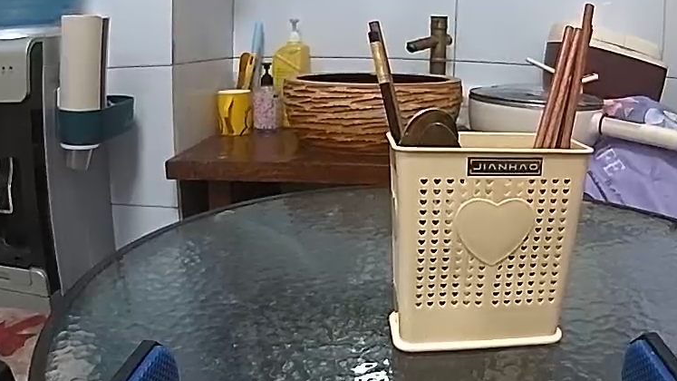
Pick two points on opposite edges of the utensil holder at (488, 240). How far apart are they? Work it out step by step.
Real size ≈ 13.4 cm
Edge pixels: (393, 242), (573, 241)
Size in the image = √((573 − 393)² + (242 − 241)²) = 180 px
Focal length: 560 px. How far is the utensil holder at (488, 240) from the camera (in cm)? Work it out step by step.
Depth = focal length × real size ÷ size in the image = 560 × 13.4 ÷ 180 = 41.7 cm
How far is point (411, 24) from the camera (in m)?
1.423
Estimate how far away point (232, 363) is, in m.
0.381
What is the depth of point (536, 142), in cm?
43.8
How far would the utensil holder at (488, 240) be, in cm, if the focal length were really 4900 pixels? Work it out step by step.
Depth = focal length × real size ÷ size in the image = 4900 × 13.4 ÷ 180 = 364.8 cm
